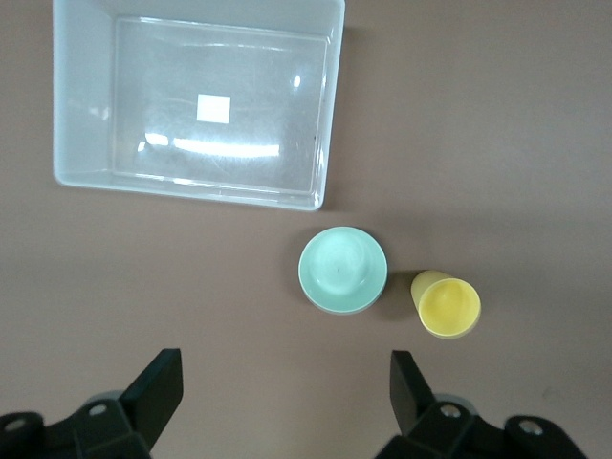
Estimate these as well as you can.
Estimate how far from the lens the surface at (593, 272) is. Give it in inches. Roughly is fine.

About 21 inches from the camera.

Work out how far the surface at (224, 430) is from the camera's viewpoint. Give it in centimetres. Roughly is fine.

Looks like 59 centimetres.

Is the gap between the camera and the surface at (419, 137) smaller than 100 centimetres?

Yes.

